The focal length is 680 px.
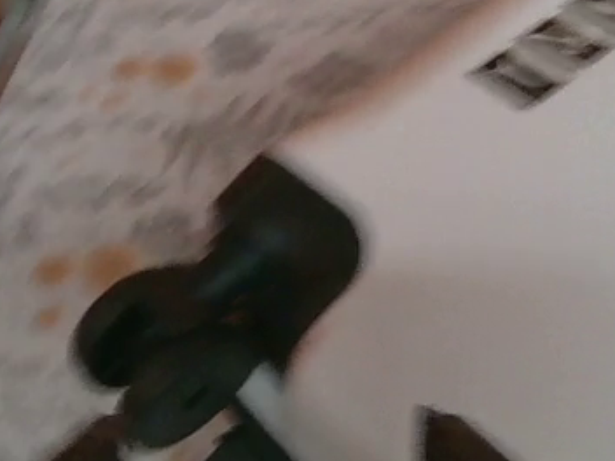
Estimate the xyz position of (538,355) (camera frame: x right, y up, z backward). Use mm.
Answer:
(64, -34, -193)

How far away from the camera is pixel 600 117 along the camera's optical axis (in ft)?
0.778

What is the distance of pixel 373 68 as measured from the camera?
555 mm

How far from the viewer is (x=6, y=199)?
51.1 cm

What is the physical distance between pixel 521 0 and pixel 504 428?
0.173 m

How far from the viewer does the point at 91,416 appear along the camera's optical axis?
41.3cm

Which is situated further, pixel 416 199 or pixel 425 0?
pixel 425 0

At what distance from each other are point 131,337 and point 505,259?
134 millimetres

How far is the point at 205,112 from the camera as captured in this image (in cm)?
54.3

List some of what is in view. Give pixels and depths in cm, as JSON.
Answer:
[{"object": "wheels", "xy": [151, 329], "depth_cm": 24.5}]

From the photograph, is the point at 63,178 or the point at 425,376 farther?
the point at 63,178

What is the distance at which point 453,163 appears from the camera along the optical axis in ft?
0.760

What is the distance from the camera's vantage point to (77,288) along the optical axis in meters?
0.463

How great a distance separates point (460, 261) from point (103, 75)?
452mm

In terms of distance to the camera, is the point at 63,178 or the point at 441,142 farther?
the point at 63,178

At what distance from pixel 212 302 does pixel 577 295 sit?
4.73 inches

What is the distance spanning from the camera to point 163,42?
594 millimetres

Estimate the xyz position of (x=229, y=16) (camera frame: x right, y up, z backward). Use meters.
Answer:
(-0.070, 0.193, -0.606)
